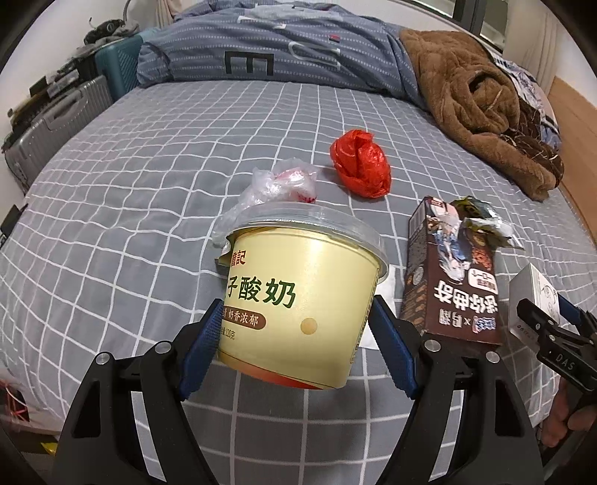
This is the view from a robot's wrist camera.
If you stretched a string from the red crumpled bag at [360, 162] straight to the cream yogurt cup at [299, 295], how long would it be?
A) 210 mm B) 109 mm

A

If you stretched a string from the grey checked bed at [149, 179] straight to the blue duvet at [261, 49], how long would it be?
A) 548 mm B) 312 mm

A

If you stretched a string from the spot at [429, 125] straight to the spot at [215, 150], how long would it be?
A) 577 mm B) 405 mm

A

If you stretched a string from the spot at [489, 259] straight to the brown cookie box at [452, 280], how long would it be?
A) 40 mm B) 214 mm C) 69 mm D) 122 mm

C

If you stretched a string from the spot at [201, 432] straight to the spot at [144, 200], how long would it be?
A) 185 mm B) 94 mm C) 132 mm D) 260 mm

D

